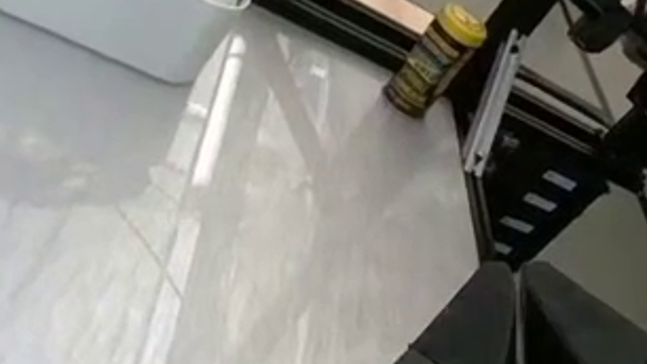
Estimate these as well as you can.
How far is point column 104, row 115 away from point column 453, row 178 (cm)?
=> The real-world distance between point column 104, row 115 and point column 453, row 178 is approximately 30.3 centimetres.
I want to know how far point column 533, row 136 is from the camera. (in cm)
=> Point column 533, row 136 has a depth from the camera of 74.9 centimetres.
Point column 521, row 290 is how far from point column 533, row 136 (cm)?
=> The 3D distance between point column 533, row 136 and point column 521, row 290 comes to 69.4 centimetres.
Camera-to-point column 521, row 290 range (cm)?
=> The camera sees point column 521, row 290 at a depth of 9.1 centimetres.
depth of point column 453, row 178
(in cm)
=> Measured from the camera, point column 453, row 178 is 62.7 centimetres away.
Camera-wise, point column 1, row 147 or point column 373, row 7, which is closer?
=> From the camera's viewpoint, the closer of point column 1, row 147 and point column 373, row 7 is point column 1, row 147.
At what distance from the camera does point column 586, row 307 appear (cm)?
=> In this image, the depth of point column 586, row 307 is roughly 8.2 centimetres.
Depth to point column 104, row 115, please. (in cm)
=> The distance between the lens and point column 104, row 115 is 47.5 centimetres.
